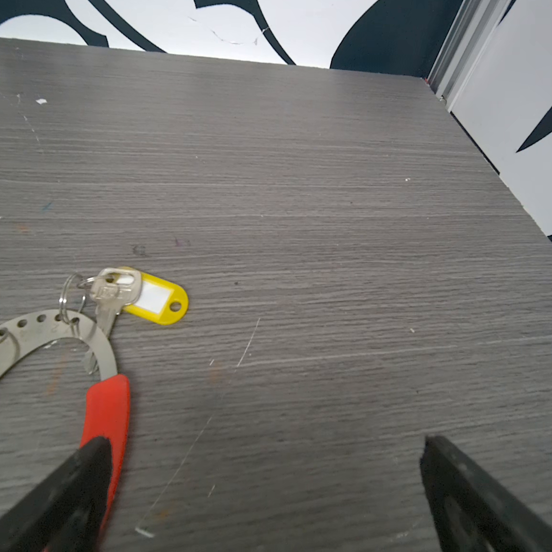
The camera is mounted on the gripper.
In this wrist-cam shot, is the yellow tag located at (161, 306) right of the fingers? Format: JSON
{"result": false}
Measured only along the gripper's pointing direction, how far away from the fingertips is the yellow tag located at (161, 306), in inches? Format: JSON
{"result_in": 3.3}
